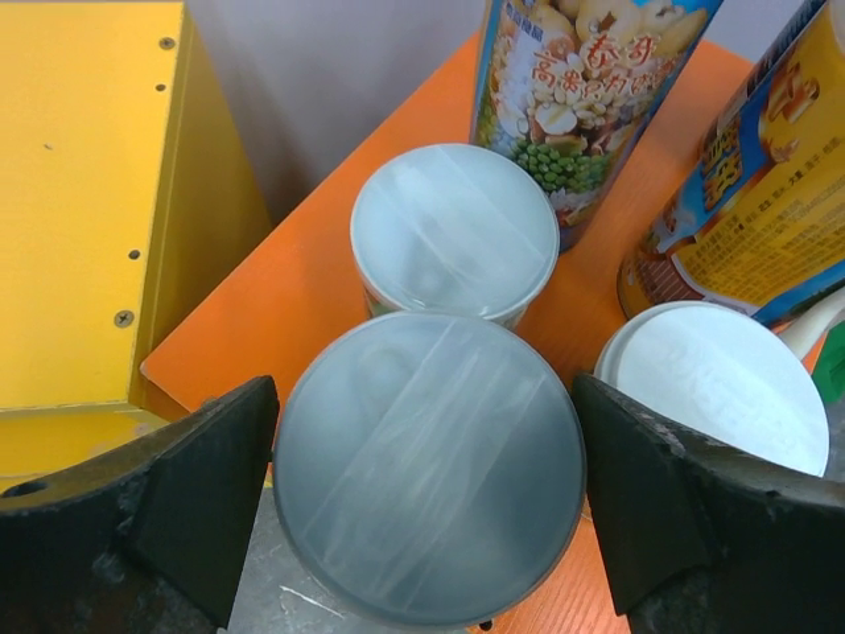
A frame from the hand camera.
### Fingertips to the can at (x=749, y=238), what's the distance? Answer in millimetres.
approx. 110mm

